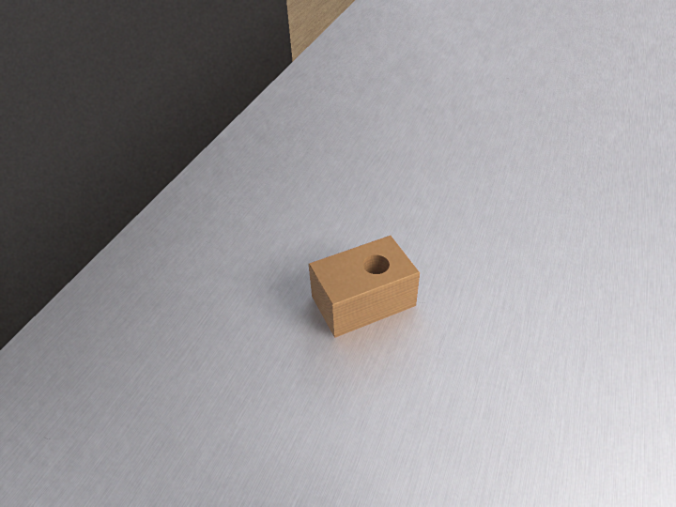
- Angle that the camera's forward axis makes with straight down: 45 deg
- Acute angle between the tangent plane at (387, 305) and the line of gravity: 0 deg
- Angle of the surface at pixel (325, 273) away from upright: 90 deg
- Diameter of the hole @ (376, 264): 1.7 centimeters
